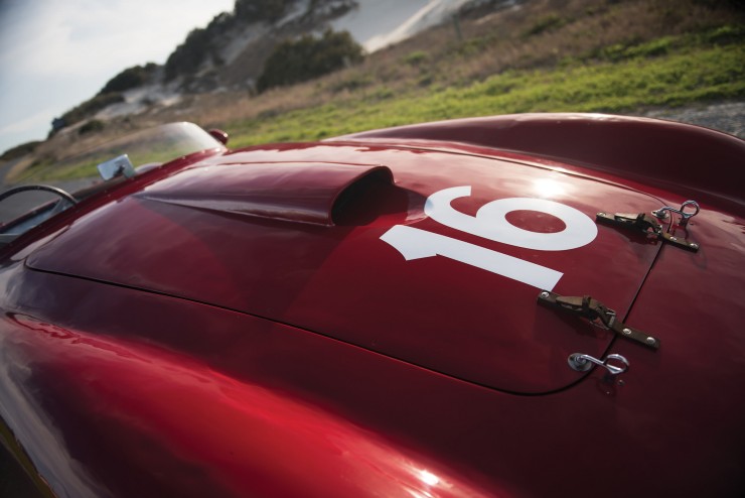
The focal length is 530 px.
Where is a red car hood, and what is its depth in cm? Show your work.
Location: (380, 255)
Endpoints: (37, 250), (641, 275)
Apparent span = sqrt((641 - 37)^2 + (275 - 250)^2) = 605 px
Real span: about 95.1 cm
Depth = focal length * real span / apparent span = 530 * 95.1 / 605 = 83.3 cm
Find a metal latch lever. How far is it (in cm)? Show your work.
Location: (596, 316)
Endpoints: (541, 291), (658, 343)
Apparent span = sqrt((658 - 541)^2 + (343 - 291)^2) = 128 px
Real span: about 16.1 cm
Depth = focal length * real span / apparent span = 530 * 16.1 / 128 = 66.7 cm
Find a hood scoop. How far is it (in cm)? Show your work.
Location: (273, 189)
Endpoints: (138, 195), (392, 182)
Apparent span = sqrt((392 - 138)^2 + (195 - 182)^2) = 254 px
Real span: about 45.8 cm
Depth = focal length * real span / apparent span = 530 * 45.8 / 254 = 95.6 cm
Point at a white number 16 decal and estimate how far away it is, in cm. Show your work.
Location: (495, 233)
Endpoints: (385, 233), (594, 239)
Apparent span = sqrt((594 - 385)^2 + (239 - 233)^2) = 209 px
Real span: about 32.0 cm
Depth = focal length * real span / apparent span = 530 * 32.0 / 209 = 81.1 cm
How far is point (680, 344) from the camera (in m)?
0.642
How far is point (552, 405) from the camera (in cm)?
60.3
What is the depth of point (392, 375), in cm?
66.3
